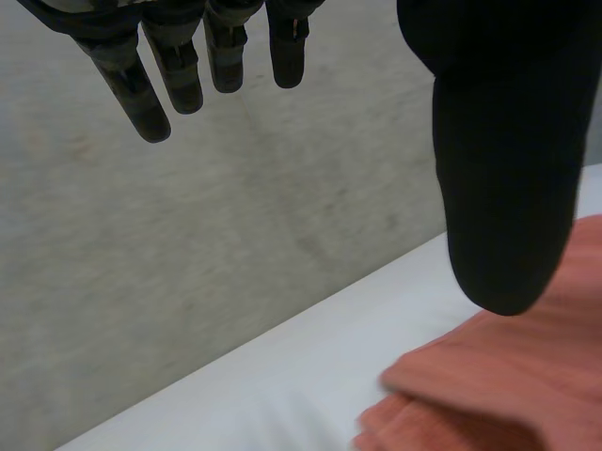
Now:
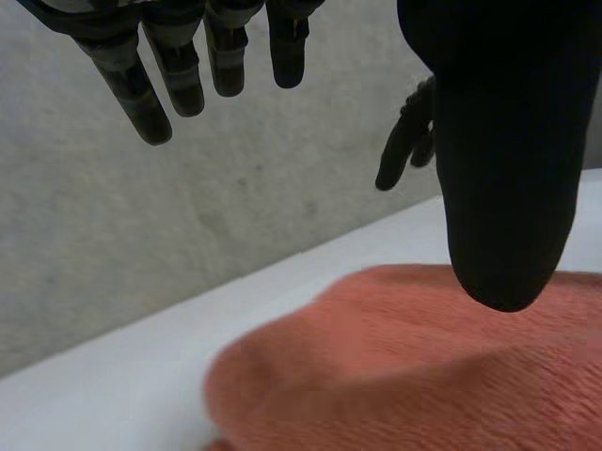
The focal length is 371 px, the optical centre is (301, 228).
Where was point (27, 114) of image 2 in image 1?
[158, 175]
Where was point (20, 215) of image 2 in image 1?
[161, 257]
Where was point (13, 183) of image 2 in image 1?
[154, 232]
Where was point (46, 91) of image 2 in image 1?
[170, 155]
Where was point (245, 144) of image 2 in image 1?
[328, 172]
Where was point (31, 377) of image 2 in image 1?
[186, 387]
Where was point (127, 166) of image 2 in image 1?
[235, 206]
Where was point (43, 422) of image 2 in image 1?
[217, 418]
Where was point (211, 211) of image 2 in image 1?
[306, 236]
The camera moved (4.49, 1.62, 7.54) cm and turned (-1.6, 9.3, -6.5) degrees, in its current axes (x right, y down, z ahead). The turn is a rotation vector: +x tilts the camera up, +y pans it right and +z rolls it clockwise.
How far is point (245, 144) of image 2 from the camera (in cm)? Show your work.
Same point in image 1: (328, 172)
Lens distortion: small
Without the rotation = (328, 172) rotated by (1.6, -9.3, 6.5) degrees = (275, 161)
Shift in x = 275 − 245 = 30 px
Pixels from centre = 275 − 301 = -26 px
Depth = (focal length × move right − pixels from centre × move ahead) / shift = (371 × 4.49 − (-26) × 7.54) / 30 = (1665.79 − (-196.04)) / 30 = 1861.83 / 30 = 62.1 cm
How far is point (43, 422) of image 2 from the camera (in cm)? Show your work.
Same point in image 1: (217, 418)
Lens distortion: small
Without the rotation = (217, 418) rotated by (1.6, -9.3, 6.5) degrees = (131, 401)
Shift in x = 131 − 43 = 88 px
Pixels from centre = 131 − 301 = -170 px
Depth = (focal length × move right − pixels from centre × move ahead) / shift = (371 × 4.49 − (-170) × 7.54) / 88 = (1665.79 − (-1281.8)) / 88 = 2947.59 / 88 = 33.5 cm
